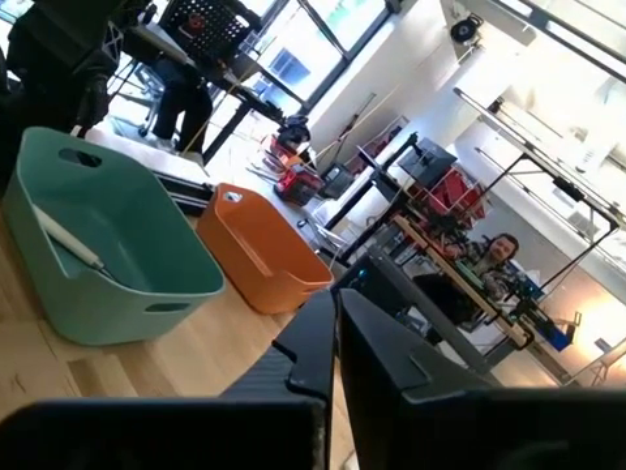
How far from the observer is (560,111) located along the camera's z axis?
425.1cm

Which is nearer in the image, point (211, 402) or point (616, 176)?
point (211, 402)

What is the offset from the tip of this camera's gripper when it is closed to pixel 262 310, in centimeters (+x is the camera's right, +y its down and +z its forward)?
(-7.5, 8.3, 46.4)

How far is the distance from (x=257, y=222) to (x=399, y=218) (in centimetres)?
299.9

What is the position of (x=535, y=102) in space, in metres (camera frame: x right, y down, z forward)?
(2.281, -1.361, 4.411)

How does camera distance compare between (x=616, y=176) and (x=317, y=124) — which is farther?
(x=317, y=124)

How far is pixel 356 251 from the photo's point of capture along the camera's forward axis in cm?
380.6

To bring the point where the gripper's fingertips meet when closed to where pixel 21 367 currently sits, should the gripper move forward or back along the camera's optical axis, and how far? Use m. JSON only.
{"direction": "forward", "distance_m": 0.171}

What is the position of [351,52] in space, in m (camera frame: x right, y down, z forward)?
(0.446, -2.129, 4.956)

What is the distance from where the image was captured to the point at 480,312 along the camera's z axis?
342.7 centimetres

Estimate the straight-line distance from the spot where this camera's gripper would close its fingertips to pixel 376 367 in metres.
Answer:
0.04

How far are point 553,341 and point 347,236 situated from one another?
6.861 ft

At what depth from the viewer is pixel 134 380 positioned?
341mm

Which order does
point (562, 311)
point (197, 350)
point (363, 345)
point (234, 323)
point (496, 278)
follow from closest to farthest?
1. point (363, 345)
2. point (197, 350)
3. point (234, 323)
4. point (496, 278)
5. point (562, 311)

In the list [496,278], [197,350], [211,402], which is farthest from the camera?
[496,278]

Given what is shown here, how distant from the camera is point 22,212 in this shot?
339 mm

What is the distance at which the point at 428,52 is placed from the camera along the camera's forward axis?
4880 mm

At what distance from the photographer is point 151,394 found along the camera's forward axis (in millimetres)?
343

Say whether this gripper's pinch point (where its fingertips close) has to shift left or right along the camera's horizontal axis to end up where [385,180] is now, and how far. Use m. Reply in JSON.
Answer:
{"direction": "right", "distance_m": 0.697}

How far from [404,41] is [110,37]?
16.434 ft

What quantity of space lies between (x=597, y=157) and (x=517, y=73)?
1140 mm

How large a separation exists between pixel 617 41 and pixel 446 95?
1808 millimetres

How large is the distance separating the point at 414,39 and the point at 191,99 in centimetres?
295.7

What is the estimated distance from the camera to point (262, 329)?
0.55 metres

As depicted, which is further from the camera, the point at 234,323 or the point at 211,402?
the point at 234,323

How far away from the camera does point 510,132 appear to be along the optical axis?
175.70 inches

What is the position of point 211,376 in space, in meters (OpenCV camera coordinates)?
(-0.100, 0.139, 0.412)
